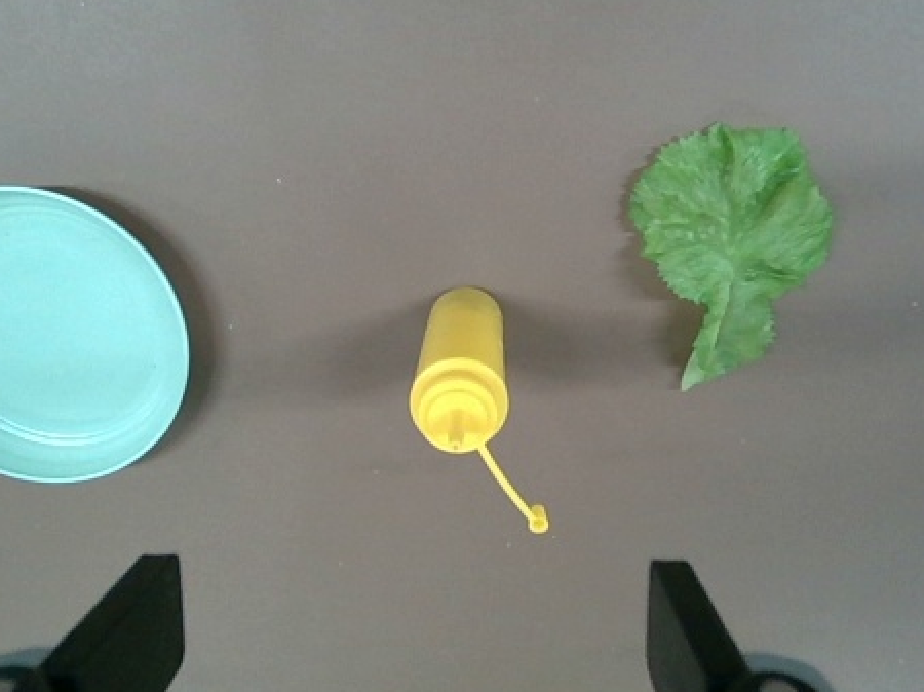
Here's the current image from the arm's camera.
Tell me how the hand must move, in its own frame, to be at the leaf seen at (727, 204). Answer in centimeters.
Go 16.7 centimeters right, 7.3 centimeters up and 32.6 centimeters forward.
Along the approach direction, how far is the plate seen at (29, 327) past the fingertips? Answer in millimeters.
Close to 354 millimeters.
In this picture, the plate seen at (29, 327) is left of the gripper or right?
That's left.
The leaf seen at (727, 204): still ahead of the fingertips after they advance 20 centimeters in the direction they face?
yes
